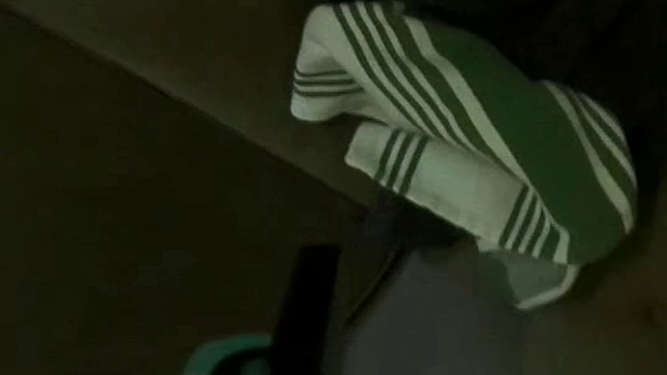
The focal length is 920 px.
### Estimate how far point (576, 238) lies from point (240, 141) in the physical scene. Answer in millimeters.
approximately 337 mm

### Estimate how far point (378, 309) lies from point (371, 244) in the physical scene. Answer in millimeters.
approximately 85 mm

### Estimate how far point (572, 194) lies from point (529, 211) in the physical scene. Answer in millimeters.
approximately 37 mm

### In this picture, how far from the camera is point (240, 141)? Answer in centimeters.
approximately 87.8 cm

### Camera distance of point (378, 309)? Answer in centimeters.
approximately 100.3 cm

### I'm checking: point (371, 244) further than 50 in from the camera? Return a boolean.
false

